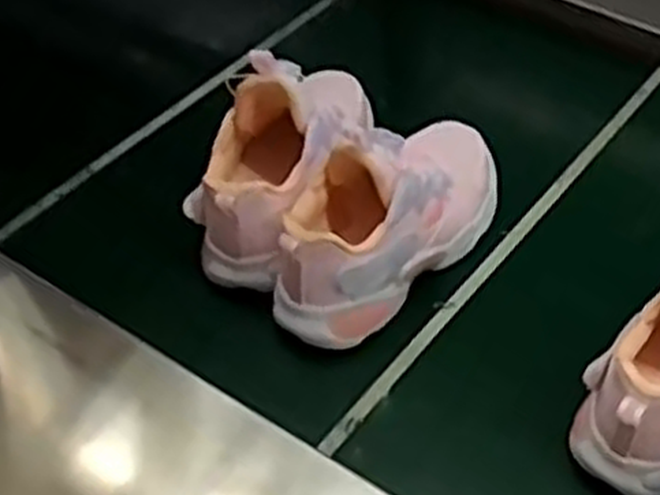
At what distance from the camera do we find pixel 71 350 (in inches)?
34.34

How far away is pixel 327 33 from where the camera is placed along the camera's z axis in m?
0.952

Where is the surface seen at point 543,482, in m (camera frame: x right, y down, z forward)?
(0.133, 0.146, 0.578)

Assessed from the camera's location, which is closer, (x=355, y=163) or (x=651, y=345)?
(x=651, y=345)

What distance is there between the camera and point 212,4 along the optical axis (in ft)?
4.100

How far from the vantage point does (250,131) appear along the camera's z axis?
27.02 inches

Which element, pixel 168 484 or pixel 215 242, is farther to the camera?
pixel 168 484

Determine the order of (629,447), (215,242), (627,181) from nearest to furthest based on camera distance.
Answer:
(629,447), (215,242), (627,181)

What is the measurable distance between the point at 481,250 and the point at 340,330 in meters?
0.134

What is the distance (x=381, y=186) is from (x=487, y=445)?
178 millimetres

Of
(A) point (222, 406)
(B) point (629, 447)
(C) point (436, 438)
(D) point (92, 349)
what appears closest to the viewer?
(B) point (629, 447)

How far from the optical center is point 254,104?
0.672 metres

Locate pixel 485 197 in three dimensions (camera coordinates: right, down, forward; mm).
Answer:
(116, -37, 698)

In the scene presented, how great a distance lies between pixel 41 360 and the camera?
0.824 meters

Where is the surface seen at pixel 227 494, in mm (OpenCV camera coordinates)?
(-128, 316, 1234)

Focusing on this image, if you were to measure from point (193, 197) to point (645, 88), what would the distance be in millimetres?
408

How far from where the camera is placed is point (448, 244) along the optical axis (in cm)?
66.6

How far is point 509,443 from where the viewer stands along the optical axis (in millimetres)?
597

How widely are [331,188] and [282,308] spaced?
87 millimetres

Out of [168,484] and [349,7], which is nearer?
[349,7]

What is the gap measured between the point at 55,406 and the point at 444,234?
38.8 centimetres

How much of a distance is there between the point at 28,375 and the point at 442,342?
358 millimetres

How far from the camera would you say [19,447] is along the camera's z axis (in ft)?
2.669
